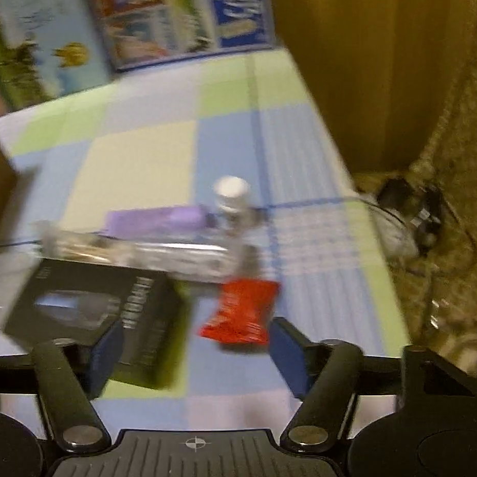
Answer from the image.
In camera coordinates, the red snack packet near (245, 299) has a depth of 27 cm.
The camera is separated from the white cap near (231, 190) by 32 cm.
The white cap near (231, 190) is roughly 3 cm across.
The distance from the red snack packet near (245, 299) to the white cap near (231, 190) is 10 cm.
